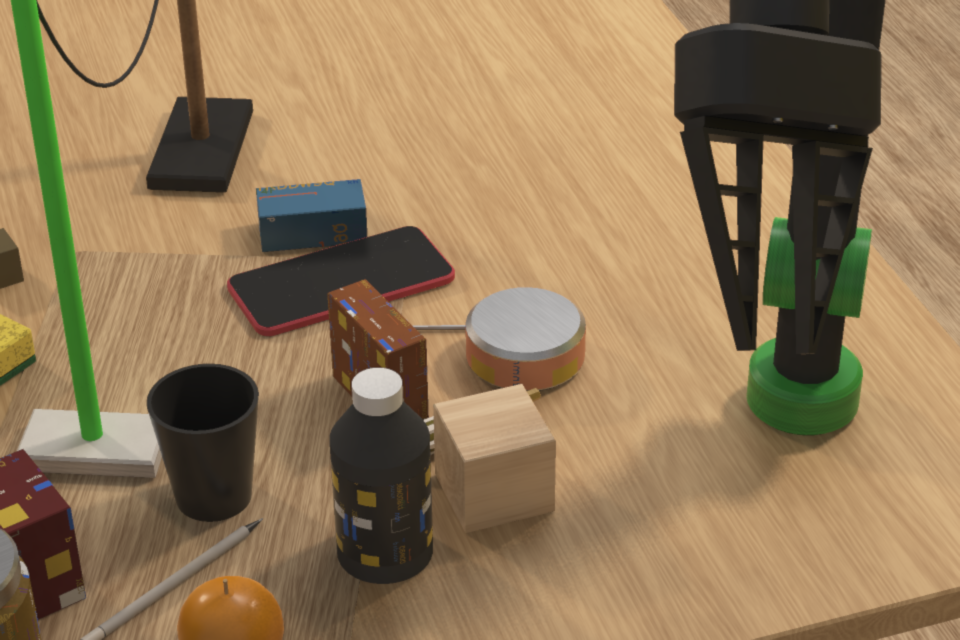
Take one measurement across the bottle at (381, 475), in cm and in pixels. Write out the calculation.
Physical size ≈ 6.0 cm
Opposite edges: (332, 478), (430, 473)
Size in the image = √((430 - 332)² + (478 - 473)²) = 98 px
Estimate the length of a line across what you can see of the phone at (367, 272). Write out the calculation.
Physical size ≈ 16.0 cm
Opposite edges: (241, 308), (439, 252)
Size in the image = √((439 - 241)² + (308 - 252)²) = 206 px
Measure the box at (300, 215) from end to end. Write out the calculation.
Physical size ≈ 8.1 cm
Opposite edges: (258, 220), (365, 210)
Size in the image = √((365 - 258)² + (220 - 210)²) = 107 px
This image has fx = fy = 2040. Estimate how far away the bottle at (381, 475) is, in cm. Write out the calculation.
Distance from the camera = focal length · physical size / size in the image = 2040 · 6.0 / 98 = 124.9 cm
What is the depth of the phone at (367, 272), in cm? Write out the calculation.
Distance from the camera = focal length · physical size / size in the image = 2040 · 16.0 / 206 = 158.4 cm
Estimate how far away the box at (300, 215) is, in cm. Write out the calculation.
Distance from the camera = focal length · physical size / size in the image = 2040 · 8.1 / 107 = 154.4 cm
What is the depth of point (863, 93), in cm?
99.4
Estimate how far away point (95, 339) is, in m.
1.48
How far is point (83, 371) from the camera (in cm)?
132.9
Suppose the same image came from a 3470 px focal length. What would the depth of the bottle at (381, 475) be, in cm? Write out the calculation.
Distance from the camera = focal length · physical size / size in the image = 3470 · 6.0 / 98 = 212.4 cm
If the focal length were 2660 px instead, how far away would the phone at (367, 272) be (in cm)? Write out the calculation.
Distance from the camera = focal length · physical size / size in the image = 2660 · 16.0 / 206 = 206.6 cm
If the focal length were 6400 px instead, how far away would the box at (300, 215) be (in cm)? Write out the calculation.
Distance from the camera = focal length · physical size / size in the image = 6400 · 8.1 / 107 = 484.5 cm
